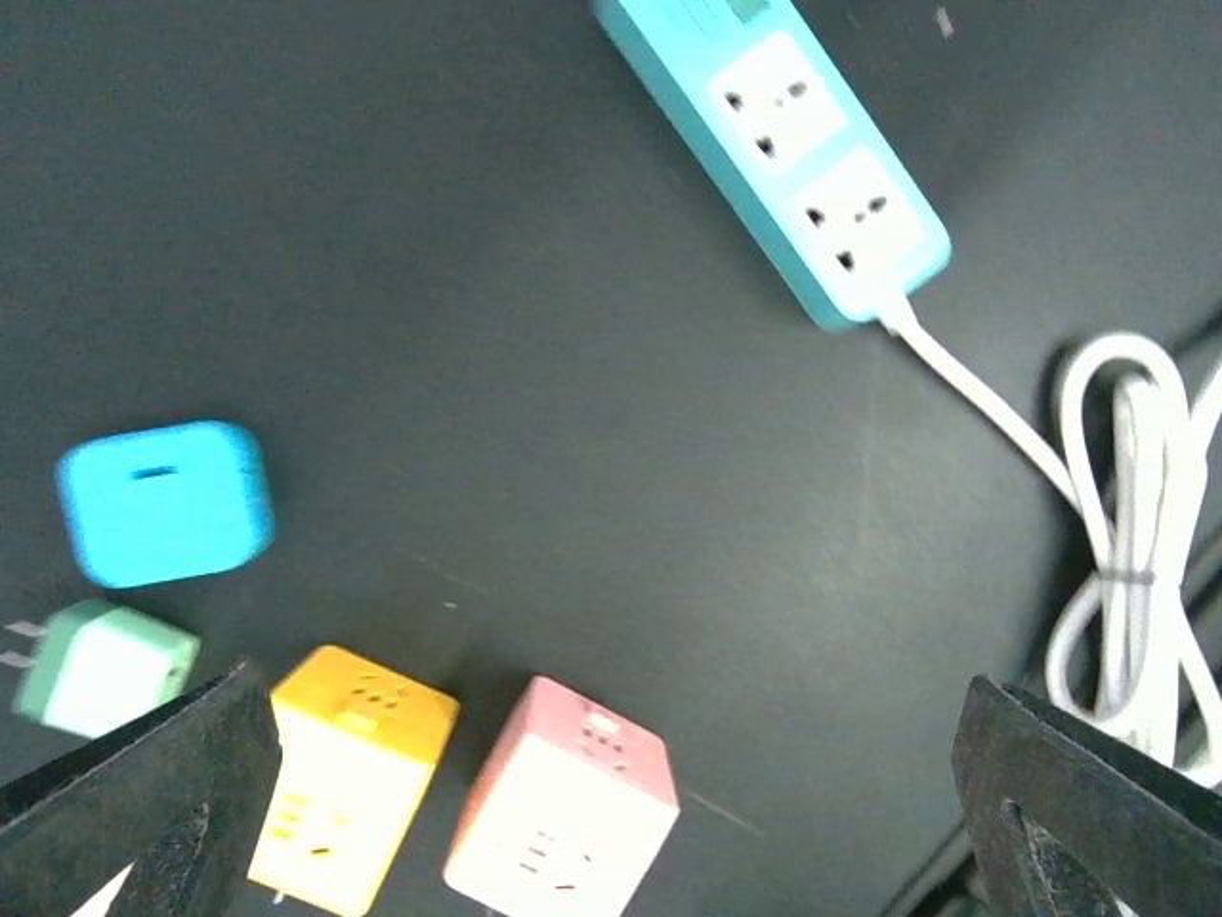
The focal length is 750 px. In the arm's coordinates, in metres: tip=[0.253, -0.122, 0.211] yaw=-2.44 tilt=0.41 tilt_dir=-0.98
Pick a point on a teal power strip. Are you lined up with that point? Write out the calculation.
Teal power strip: at (739, 75)
Spot straight below the gripper: (595, 528)
Gap right in the image ≈ 0.049 m
Gap up in the image ≈ 0.163 m
Image right, in the arm's axes = (cos(yaw), sin(yaw)) = (cos(-2.44), sin(-2.44)) = (-0.764, -0.645)
Image up, in the arm's axes = (-sin(yaw), cos(yaw)) = (0.645, -0.764)
Move = gap right * image right + gap up * image up = 0.049 * (-0.764, -0.645) + 0.163 * (0.645, -0.764) = (0.068, -0.156) m
Goal = tip + move = (0.253, -0.122) + (0.068, -0.156) = (0.321, -0.278) m
Length of the move = sqrt(0.068^2 + (-0.156)^2) = 0.170 m
Lined up (within 0.02 m)? 0.170 >= 0.02, so no
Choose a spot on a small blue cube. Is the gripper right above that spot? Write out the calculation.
Small blue cube: at (163, 505)
Spot straight below the gripper: (595, 528)
Gap right in the image ≈ -0.161 m
Gap up in the image ≈ 0.011 m
Image right, in the arm's axes = (cos(yaw), sin(yaw)) = (cos(-2.44), sin(-2.44)) = (-0.764, -0.645)
Image up, in the arm's axes = (-sin(yaw), cos(yaw)) = (0.645, -0.764)
Move = gap right * image right + gap up * image up = -0.161 * (-0.764, -0.645) + 0.011 * (0.645, -0.764) = (0.130, 0.095) m
Goal = tip + move = (0.253, -0.122) + (0.130, 0.095) = (0.383, -0.027) m
Length of the move = sqrt(0.130^2 + 0.095^2) = 0.161 m
Lined up (within 0.02 m)? 0.161 >= 0.02, so no
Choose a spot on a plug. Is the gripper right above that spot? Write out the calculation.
Plug: at (107, 663)
Spot straight below the gripper: (595, 528)
Gap right in the image ≈ -0.178 m
Gap up in the image ≈ -0.047 m
Image right, in the arm's axes = (cos(yaw), sin(yaw)) = (cos(-2.44), sin(-2.44)) = (-0.764, -0.645)
Image up, in the arm's axes = (-sin(yaw), cos(yaw)) = (0.645, -0.764)
Move = gap right * image right + gap up * image up = -0.178 * (-0.764, -0.645) + (-0.047) * (0.645, -0.764) = (0.106, 0.151) m
Goal = tip + move = (0.253, -0.122) + (0.106, 0.151) = (0.359, 0.029) m
Length of the move = sqrt(0.106^2 + 0.151^2) = 0.184 m
Lined up (within 0.02 m)? 0.184 >= 0.02, so no
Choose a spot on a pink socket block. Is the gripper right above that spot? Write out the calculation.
Pink socket block: at (569, 812)
Spot straight below the gripper: (595, 528)
Gap right in the image ≈ -0.009 m
Gap up in the image ≈ -0.088 m
Image right, in the arm's axes = (cos(yaw), sin(yaw)) = (cos(-2.44), sin(-2.44)) = (-0.764, -0.645)
Image up, in the arm's axes = (-sin(yaw), cos(yaw)) = (0.645, -0.764)
Move = gap right * image right + gap up * image up = -0.009 * (-0.764, -0.645) + (-0.088) * (0.645, -0.764) = (-0.050, 0.073) m
Goal = tip + move = (0.253, -0.122) + (-0.050, 0.073) = (0.203, -0.049) m
Length of the move = sqrt((-0.050)^2 + 0.073^2) = 0.088 m
Lined up (within 0.02 m)? 0.088 >= 0.02, so no
